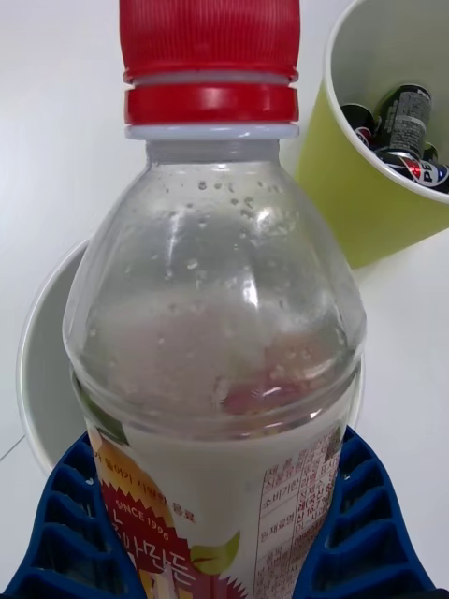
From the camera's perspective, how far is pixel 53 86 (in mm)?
484

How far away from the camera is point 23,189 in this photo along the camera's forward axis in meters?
0.450

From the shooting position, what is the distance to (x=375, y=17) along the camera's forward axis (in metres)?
0.306

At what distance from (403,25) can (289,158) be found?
193 millimetres

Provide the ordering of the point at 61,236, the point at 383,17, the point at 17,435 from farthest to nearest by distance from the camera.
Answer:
the point at 61,236 > the point at 17,435 > the point at 383,17

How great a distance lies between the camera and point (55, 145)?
0.467 metres

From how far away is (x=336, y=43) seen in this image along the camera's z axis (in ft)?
0.929

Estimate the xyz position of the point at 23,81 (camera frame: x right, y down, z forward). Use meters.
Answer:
(-0.263, -0.290, 0.481)

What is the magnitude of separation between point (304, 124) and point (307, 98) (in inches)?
1.64

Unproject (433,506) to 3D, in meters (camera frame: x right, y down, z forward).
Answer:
(0.244, 0.238, 0.422)

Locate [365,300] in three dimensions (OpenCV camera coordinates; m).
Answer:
(0.182, -0.001, 0.469)

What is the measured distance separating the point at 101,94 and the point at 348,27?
0.332m

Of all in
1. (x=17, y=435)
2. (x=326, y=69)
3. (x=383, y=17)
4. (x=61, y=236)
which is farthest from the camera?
(x=61, y=236)

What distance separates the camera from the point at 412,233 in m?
0.332

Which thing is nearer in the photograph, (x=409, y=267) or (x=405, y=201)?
(x=405, y=201)

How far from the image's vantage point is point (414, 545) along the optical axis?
1.357 feet

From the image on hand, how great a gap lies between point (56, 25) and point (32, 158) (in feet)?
0.679

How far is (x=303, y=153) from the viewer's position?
37.1 cm

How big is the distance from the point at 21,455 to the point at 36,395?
235 millimetres

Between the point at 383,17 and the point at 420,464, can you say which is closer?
the point at 383,17

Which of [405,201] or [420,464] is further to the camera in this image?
[420,464]

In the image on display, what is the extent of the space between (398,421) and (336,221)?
0.258 meters

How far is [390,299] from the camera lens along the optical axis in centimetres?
47.0
